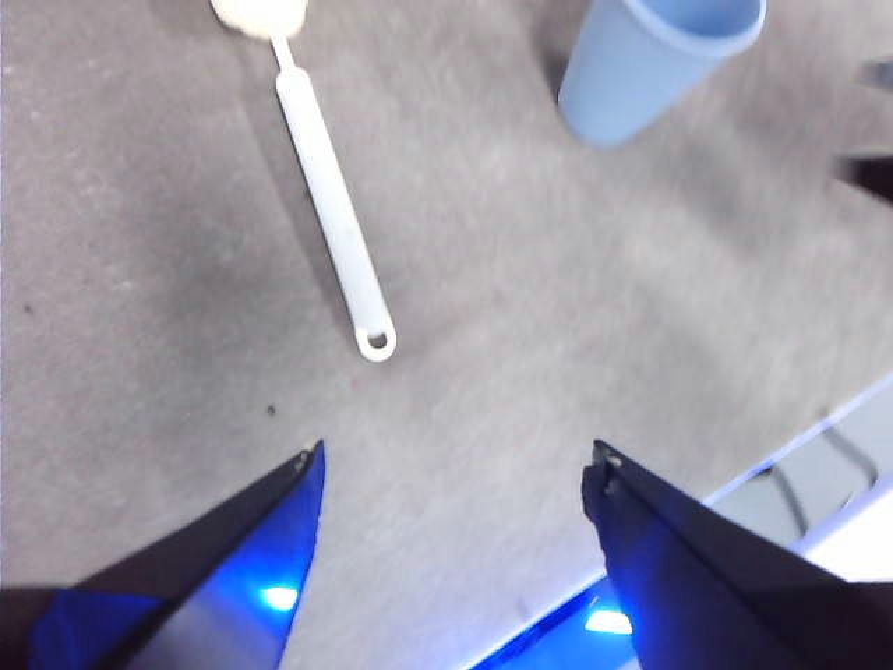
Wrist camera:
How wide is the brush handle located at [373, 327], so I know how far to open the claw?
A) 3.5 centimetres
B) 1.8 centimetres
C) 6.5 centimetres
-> B) 1.8 centimetres
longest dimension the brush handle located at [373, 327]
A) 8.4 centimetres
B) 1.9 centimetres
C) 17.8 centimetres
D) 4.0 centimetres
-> C) 17.8 centimetres
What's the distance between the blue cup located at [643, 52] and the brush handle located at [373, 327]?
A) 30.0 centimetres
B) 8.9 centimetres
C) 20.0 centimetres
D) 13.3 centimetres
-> C) 20.0 centimetres
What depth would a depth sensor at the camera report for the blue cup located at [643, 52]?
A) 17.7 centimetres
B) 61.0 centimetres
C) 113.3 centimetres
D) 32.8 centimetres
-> D) 32.8 centimetres
